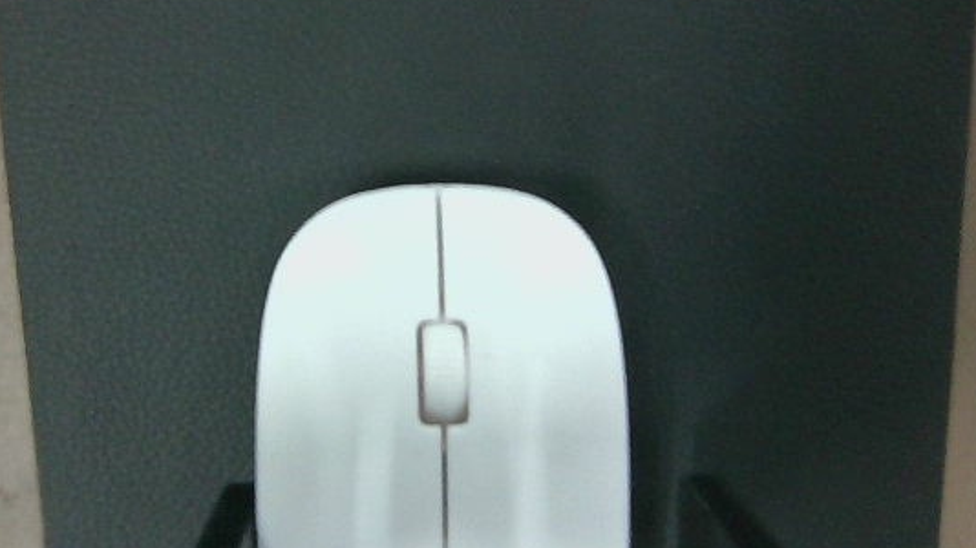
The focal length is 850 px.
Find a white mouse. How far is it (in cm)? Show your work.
Location: (443, 472)
Endpoints: (256, 414), (625, 414)
Span in pixels = 625 - 256 = 369 px
True span: about 5.7 cm
Distance from the camera = focal length * true span / span in pixels = 850 * 5.7 / 369 = 13.1 cm
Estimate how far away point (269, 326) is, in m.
0.131
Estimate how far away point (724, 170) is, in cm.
14.5
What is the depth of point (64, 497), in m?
0.153
